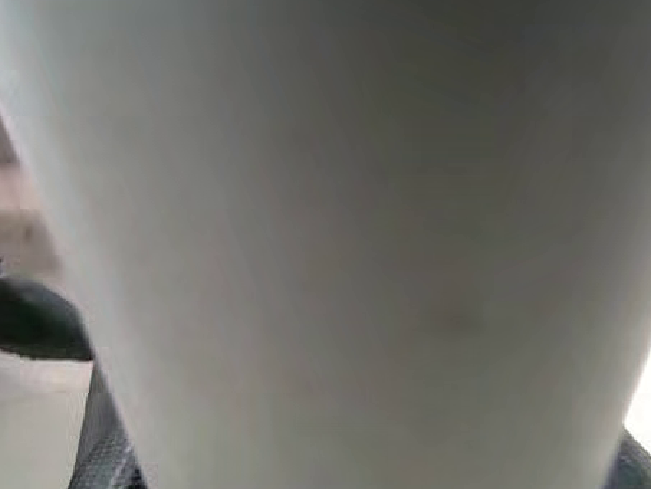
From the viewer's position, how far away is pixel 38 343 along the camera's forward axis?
0.168 m

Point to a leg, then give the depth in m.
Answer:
(339, 250), 0.044 m

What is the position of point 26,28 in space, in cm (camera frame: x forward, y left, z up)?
(4.1, 2.2, 1.6)

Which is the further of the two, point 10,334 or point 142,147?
point 10,334

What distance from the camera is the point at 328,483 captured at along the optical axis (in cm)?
5.3

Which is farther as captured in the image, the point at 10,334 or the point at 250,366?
the point at 10,334

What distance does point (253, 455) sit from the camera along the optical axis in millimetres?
53

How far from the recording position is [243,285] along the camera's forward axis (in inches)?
1.80

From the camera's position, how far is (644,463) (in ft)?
0.212

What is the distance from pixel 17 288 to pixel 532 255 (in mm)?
168

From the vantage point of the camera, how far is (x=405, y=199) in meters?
0.043

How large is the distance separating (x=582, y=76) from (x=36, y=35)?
3.9 centimetres

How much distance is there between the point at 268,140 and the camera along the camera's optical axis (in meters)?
0.041

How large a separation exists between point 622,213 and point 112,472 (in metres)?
0.056

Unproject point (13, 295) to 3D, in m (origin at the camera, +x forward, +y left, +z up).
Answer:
(0.170, 0.094, -0.016)

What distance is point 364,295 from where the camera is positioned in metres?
0.045
